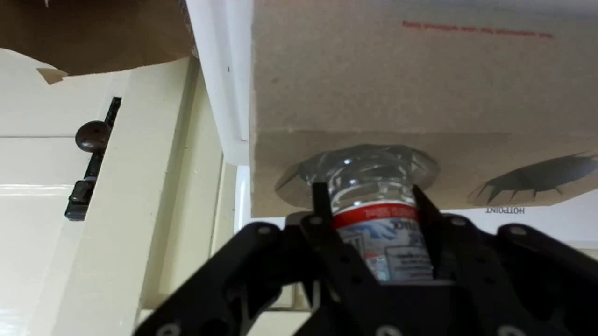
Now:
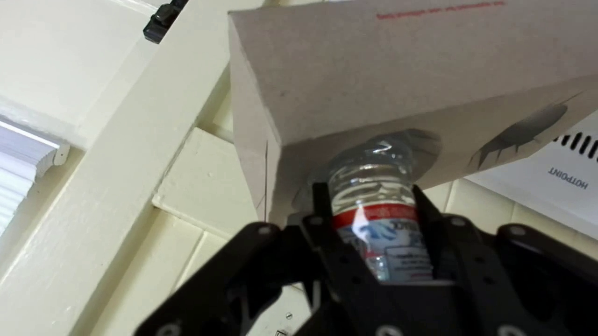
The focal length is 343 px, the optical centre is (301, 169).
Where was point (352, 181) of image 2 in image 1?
moved
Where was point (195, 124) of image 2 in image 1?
[140, 307]
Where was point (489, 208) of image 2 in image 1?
hidden
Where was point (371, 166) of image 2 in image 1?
moved
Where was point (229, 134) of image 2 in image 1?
hidden
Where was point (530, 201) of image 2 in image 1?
hidden
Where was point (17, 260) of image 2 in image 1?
out of view
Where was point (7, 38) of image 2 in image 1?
out of view
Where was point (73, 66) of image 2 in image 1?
[1, 281]
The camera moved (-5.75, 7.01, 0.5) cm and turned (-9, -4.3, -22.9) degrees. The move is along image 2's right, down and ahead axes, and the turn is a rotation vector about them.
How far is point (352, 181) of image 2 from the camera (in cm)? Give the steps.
Match in image 1: it moved, so can't triangulate
Depth by eye ≈ 13.8 cm
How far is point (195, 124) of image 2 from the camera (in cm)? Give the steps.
Match in image 1: (140, 307)
Lens distortion: small
Corrected for the turn = (140, 307) rotated by (9, 4.3, 22.9) degrees = (147, 183)
Shift in y = 183 - 124 = 59 px
Pixels from centre = 183 - 169 = 14 px
Depth = (focal length × move down - pixels from centre × move ahead) / shift = (343 × 7.01 - 14 × 0.5) / 59 = (2404.43 - 7) / 59 = 2397.43 / 59 = 40.6 cm
